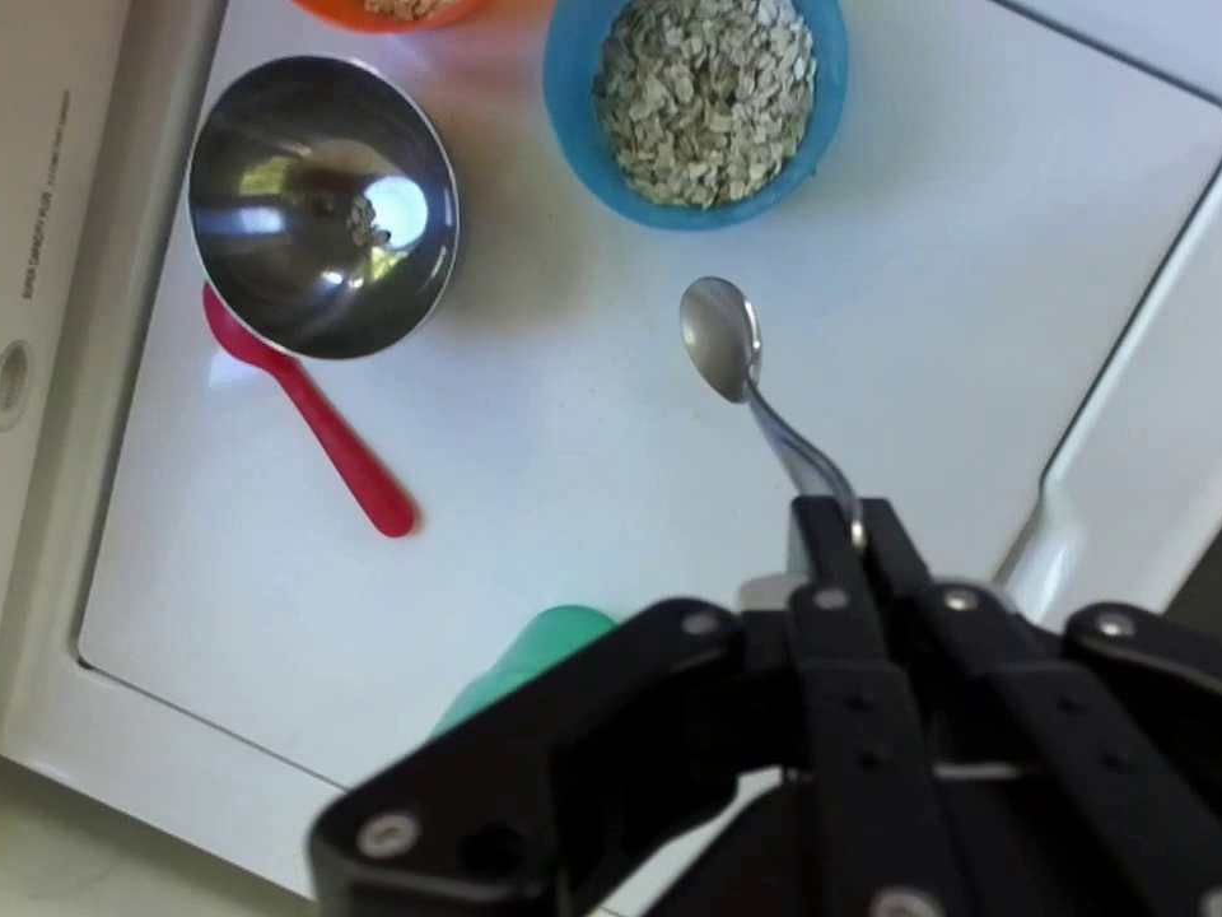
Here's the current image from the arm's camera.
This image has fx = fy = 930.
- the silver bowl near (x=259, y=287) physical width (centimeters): 10.8
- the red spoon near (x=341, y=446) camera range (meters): 0.466
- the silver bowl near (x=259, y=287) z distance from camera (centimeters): 40.0
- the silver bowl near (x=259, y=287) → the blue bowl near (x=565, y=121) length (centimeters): 14.9
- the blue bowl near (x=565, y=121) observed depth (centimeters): 38.4
